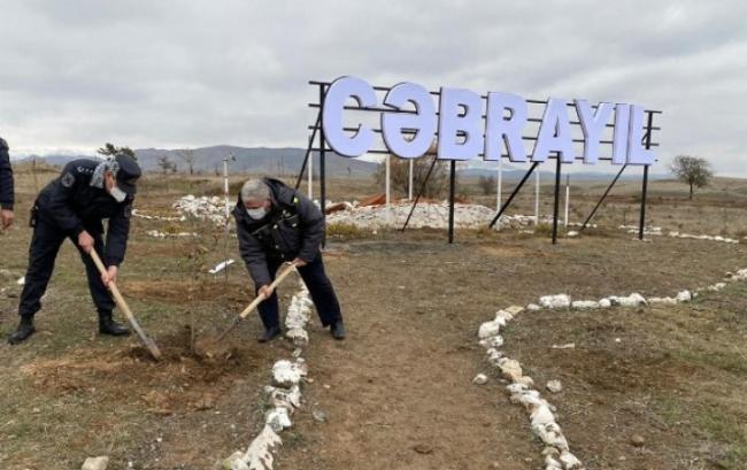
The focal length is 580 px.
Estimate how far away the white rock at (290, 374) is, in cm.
464.8
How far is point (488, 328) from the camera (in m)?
6.199
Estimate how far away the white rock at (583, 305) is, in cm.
728.1
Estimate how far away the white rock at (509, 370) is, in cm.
509.0
